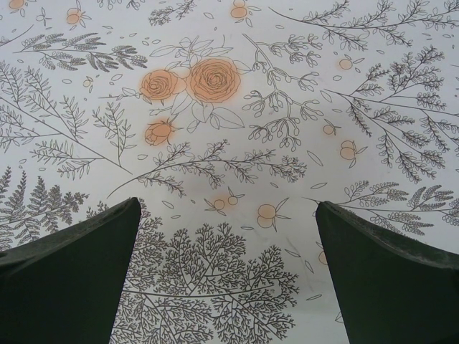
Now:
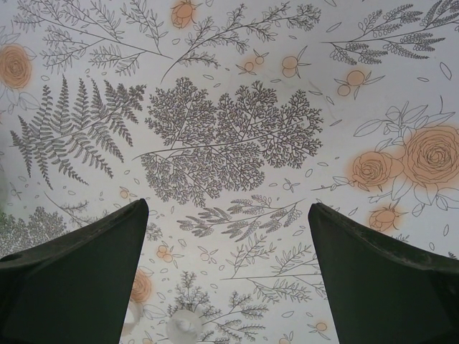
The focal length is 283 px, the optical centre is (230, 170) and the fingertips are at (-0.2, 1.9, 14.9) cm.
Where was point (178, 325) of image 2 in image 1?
out of view
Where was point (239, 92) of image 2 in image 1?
[200, 231]
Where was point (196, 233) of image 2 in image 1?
out of view
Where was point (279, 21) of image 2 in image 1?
[261, 165]
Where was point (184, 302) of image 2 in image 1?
out of view
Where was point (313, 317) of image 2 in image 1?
out of view
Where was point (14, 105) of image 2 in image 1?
out of view
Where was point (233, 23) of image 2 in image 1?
[211, 155]
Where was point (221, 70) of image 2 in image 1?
[186, 201]
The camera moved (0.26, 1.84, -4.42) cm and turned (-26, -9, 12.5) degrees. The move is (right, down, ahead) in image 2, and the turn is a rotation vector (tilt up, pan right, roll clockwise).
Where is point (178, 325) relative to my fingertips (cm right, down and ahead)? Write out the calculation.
Same point in image 1: out of view, so can't triangulate
Estimated depth ≈ 27.3 cm
Right of the camera ≈ -5.1 cm
Down from the camera ≈ 15.1 cm
From the fingertips = (right, down, depth) − fingertips = (-5.1, 15.1, 27.3) − (-0.2, 1.9, 14.9) = (-4.9, 13.2, 12.4) cm
Between the fingers? no
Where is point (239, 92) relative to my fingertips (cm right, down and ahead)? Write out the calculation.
Same point in image 1: (200, 231)
Lens distortion: small
With the camera's turn undone = (200, 231) rotated by (26, 9, -12.5) degrees = (245, 101)
Disparity in y = 101 − 92 = 9 px, too small to triangulate
Estimated depth ≈ 22.0 cm
Right of the camera ≈ 0.6 cm
Down from the camera ≈ -6.2 cm
From the fingertips = (right, down, depth) − fingertips = (0.6, -6.2, 22.0) − (-0.2, 1.9, 14.9) = (0.8, -8.1, 7.1) cm
Between the fingers? no
